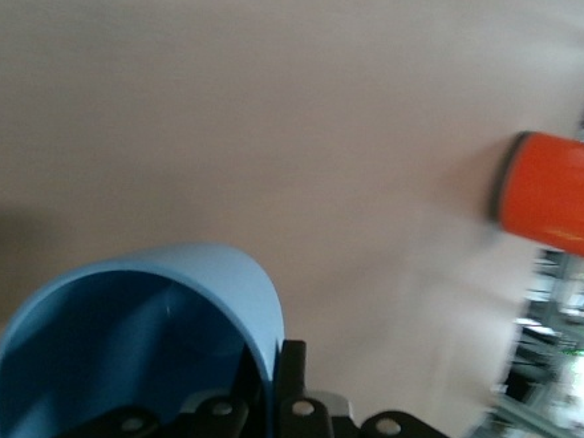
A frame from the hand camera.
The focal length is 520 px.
distance from the spot at <191, 402> to the spot at <24, 416>? I need it in centimeters. Leave out the unit.
=> 5.5
how far behind the spot at <236, 118>, depth-wise, is the spot at <341, 382>? I need it in centimeters. Leave out the unit.
=> 25.9
I'd like the distance from the camera to the spot at <24, 416>. I need it in centimeters. Leave out the unit.
=> 15.2
Of the spot at <189, 428> and the spot at <80, 296>, which sits deeper in the scene?
=> spot at <80, 296>
Say the depth of the spot at <191, 402>. I need it in centimeters. Leave out the unit.
=> 13.6
